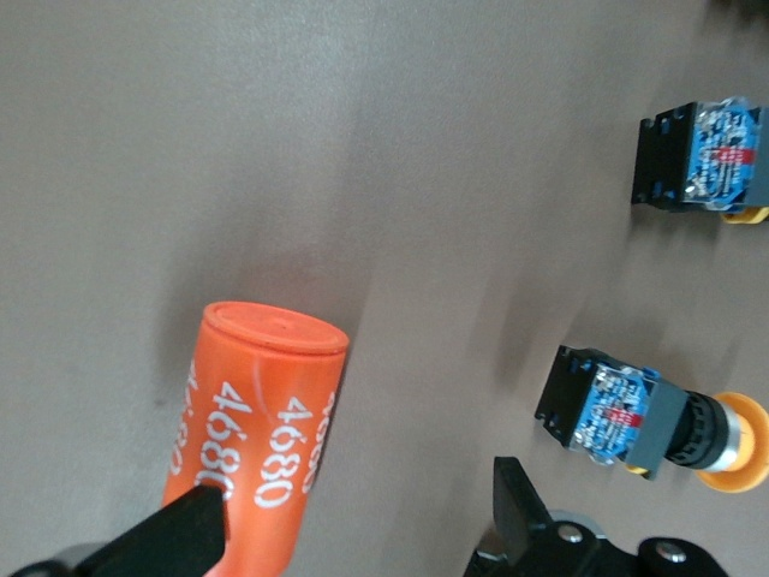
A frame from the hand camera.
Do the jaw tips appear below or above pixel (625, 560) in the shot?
above

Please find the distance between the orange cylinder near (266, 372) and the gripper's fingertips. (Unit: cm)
6.2

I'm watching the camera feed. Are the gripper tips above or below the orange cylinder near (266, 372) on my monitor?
below

